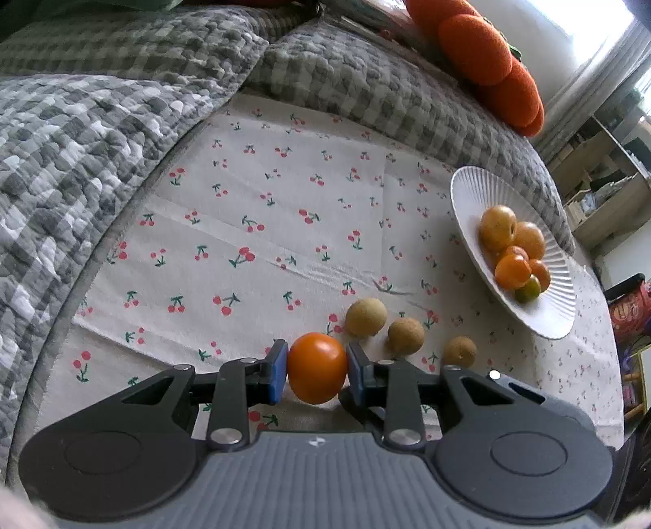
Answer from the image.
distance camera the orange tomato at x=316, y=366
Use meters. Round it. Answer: About 0.14 m from the camera.
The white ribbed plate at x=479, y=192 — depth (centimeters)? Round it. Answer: It's roughly 31 cm from the lens.
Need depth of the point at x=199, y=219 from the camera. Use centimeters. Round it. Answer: About 21 cm from the camera.
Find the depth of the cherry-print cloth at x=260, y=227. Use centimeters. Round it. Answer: Estimated at 22 cm.
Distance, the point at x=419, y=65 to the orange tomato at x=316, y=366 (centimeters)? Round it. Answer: The distance is about 48 cm.
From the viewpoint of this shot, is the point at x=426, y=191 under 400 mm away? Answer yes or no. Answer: yes
